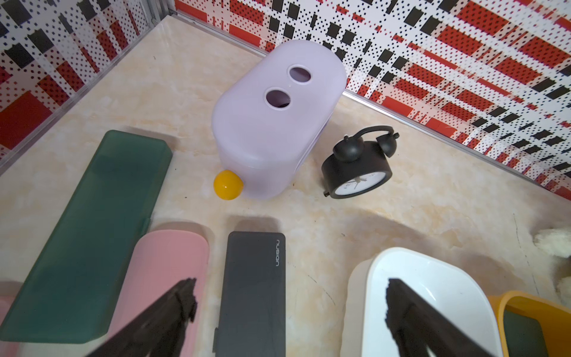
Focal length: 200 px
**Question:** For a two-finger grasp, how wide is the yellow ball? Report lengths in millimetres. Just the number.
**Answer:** 30

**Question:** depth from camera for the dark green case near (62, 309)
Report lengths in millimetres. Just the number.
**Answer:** 178

